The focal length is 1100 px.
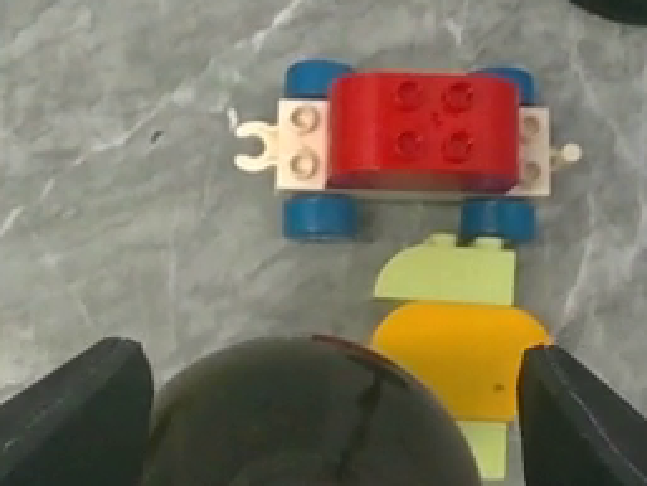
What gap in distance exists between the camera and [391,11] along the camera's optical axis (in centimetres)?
41.6

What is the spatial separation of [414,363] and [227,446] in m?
0.191

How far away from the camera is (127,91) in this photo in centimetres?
40.7

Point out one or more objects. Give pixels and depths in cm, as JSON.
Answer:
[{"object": "red toy car", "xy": [404, 149], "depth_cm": 34.3}]

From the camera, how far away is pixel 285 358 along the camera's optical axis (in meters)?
0.205

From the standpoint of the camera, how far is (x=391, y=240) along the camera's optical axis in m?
0.404

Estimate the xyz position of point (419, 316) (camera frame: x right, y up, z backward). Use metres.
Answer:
(0.033, -0.025, -0.370)

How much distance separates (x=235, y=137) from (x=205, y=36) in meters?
0.040

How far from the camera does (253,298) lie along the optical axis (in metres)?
0.400

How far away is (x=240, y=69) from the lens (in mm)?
410

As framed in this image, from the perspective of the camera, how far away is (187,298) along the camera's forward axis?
0.399 metres

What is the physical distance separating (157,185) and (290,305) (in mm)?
66

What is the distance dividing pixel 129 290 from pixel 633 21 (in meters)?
0.217

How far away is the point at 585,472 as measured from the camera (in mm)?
102

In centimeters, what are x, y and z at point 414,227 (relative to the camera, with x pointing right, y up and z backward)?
(3.4, 0.6, -40.4)
